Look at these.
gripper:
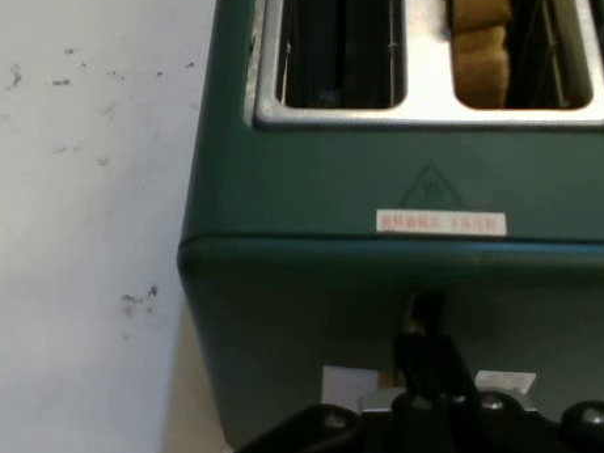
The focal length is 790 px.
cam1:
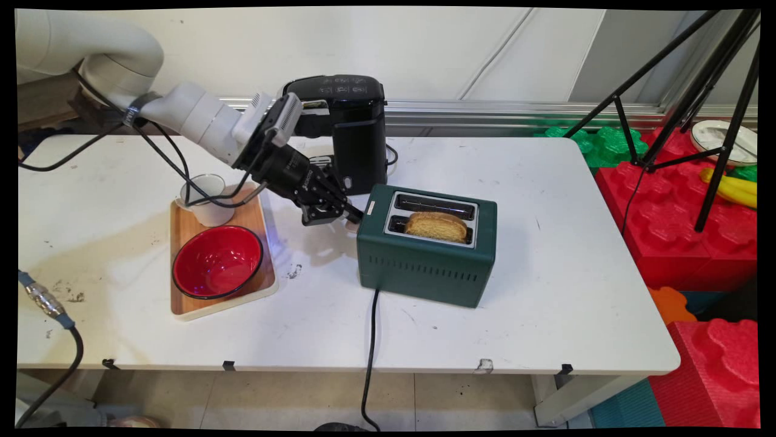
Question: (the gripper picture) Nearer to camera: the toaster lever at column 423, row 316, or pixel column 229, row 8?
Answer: The toaster lever at column 423, row 316

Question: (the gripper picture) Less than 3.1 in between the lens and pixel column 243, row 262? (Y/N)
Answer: N

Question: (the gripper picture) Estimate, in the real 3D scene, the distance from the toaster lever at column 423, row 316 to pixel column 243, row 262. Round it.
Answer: 2 in

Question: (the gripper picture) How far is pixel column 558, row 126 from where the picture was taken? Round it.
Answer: 8 in

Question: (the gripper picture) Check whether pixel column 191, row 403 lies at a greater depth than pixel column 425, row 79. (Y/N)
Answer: Y

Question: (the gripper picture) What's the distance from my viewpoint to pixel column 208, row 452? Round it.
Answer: 13 in

